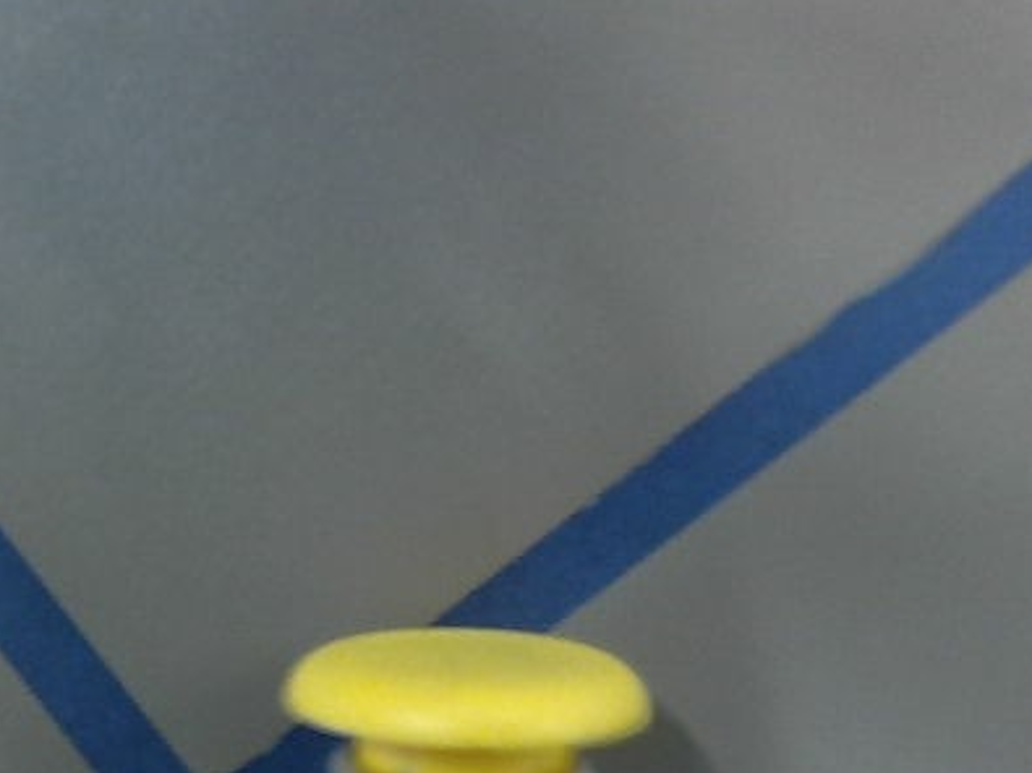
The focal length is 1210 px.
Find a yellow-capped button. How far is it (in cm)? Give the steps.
Location: (479, 714)
Opposite edges: (293, 712), (649, 712)
Apparent size = 649 − 293 = 356 px
True size ≈ 3.8 cm
Depth = focal length × true size / apparent size = 1210 × 3.8 / 356 = 12.9 cm
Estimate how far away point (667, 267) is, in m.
0.150
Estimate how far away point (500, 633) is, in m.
0.153
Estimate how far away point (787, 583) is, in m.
0.151
